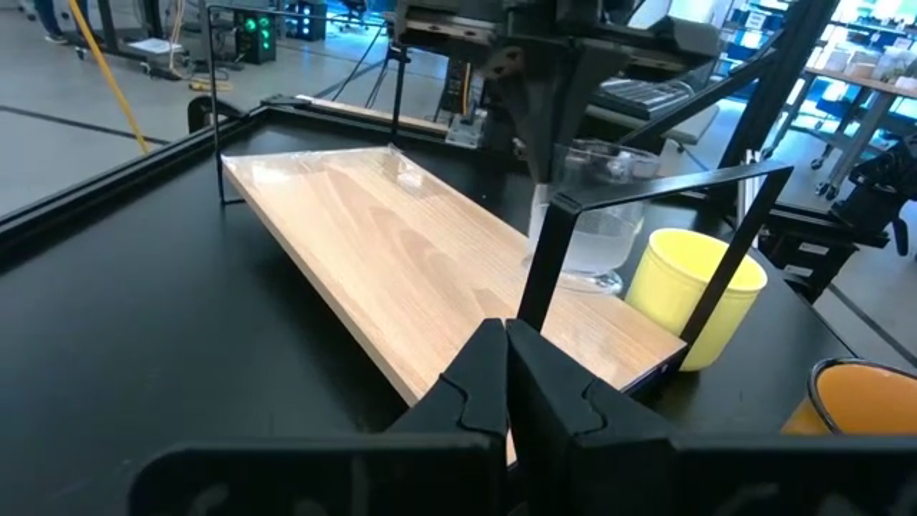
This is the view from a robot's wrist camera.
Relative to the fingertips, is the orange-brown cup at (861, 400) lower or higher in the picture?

The orange-brown cup at (861, 400) is lower in the picture.

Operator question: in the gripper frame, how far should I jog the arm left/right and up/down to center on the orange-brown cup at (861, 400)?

It's 215 mm right and 106 mm down.

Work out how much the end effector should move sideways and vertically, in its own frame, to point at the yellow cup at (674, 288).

Move 142 mm right and 77 mm down.

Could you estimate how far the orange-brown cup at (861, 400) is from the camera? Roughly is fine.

It's about 259 mm away.

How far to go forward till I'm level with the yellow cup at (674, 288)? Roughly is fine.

Roughly 212 mm.

